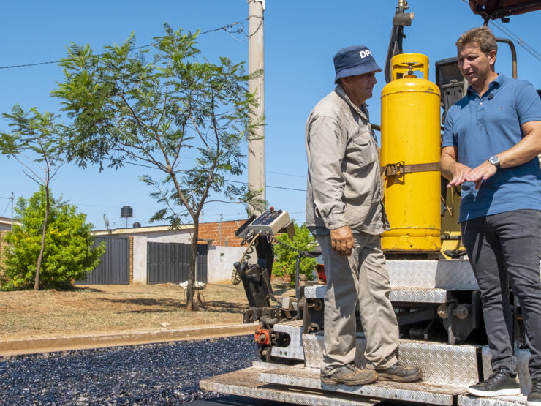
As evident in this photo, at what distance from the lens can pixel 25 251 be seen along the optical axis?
20068 millimetres

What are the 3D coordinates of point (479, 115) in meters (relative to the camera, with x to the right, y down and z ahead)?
(1.17, -0.49, 3.73)

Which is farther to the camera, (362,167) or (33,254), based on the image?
(33,254)

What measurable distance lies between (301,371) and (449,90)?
274 cm

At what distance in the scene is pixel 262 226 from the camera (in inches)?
222

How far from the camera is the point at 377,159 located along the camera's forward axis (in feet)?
13.8

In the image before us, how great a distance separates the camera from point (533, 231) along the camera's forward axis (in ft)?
11.2

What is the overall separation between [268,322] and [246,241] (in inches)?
37.4

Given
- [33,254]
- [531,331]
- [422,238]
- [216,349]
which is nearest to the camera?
[531,331]

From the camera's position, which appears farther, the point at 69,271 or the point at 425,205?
the point at 69,271

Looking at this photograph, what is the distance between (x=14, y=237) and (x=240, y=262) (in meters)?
16.1

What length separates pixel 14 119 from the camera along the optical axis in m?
17.0

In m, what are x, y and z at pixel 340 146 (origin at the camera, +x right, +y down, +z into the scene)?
(0.42, -0.33, 4.00)

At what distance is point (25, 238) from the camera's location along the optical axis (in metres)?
20.2

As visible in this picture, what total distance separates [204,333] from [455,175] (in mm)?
6986

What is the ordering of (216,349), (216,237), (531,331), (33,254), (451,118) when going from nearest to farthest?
(531,331)
(451,118)
(216,349)
(33,254)
(216,237)

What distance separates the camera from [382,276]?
13.5 ft

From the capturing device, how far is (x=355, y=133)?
4114mm

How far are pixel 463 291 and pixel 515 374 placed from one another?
0.69m

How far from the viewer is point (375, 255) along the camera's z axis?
164 inches

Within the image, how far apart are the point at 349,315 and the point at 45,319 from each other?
8409 millimetres

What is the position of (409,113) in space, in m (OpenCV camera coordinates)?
(1.00, -0.64, 4.80)
